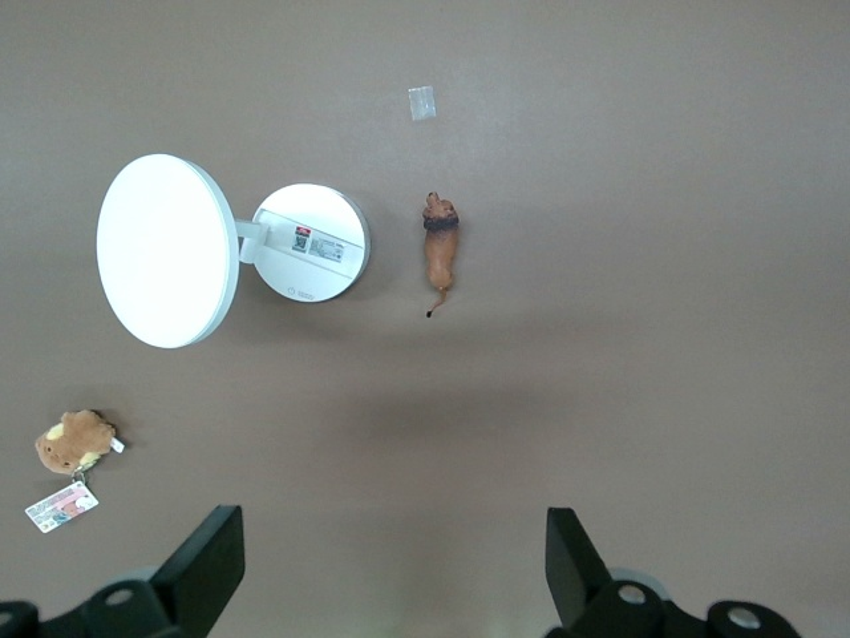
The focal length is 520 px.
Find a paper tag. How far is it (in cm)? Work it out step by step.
Pixel: (63, 505)
Endpoints: (33, 523), (90, 491)
Apparent size = √((90 - 33)² + (523 - 491)²) = 65 px
True size ≈ 8.1 cm
Distance = focal length × true size / apparent size = 520 × 8.1 / 65 = 64.8 cm
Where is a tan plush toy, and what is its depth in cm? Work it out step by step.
Pixel: (72, 445)
Endpoints: (48, 468), (101, 418)
Apparent size = √((101 - 48)² + (468 - 418)²) = 73 px
True size ≈ 7.8 cm
Distance = focal length × true size / apparent size = 520 × 7.8 / 73 = 55.6 cm
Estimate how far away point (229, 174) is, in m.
0.531
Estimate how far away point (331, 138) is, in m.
0.520
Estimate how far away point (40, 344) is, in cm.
58.0
